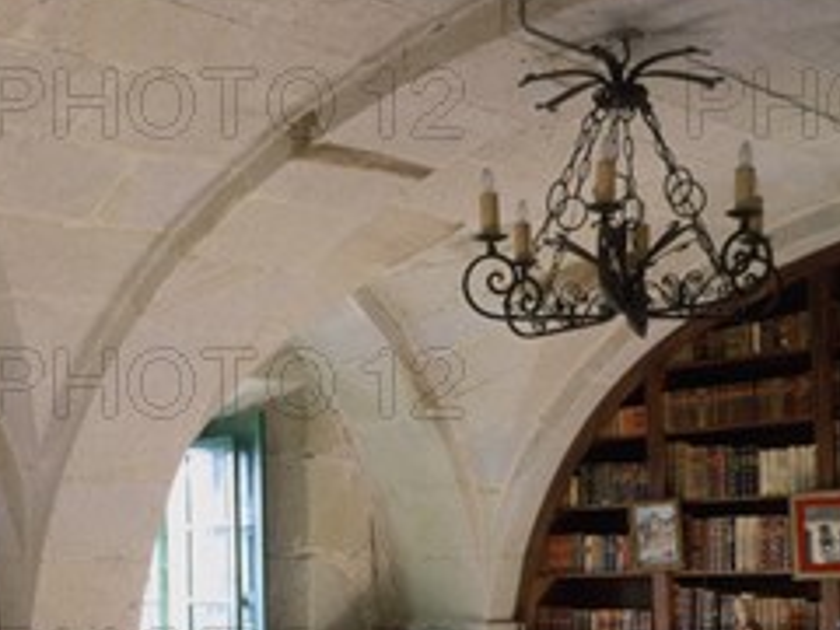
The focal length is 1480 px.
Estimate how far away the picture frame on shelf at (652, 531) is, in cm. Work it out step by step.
Edges: (655, 501), (655, 571)
True size ≈ 29.7 cm
Size in pixels = 571 - 501 = 70 px
Distance = focal length · true size / size in pixels = 1480 · 29.7 / 70 = 627.9 cm
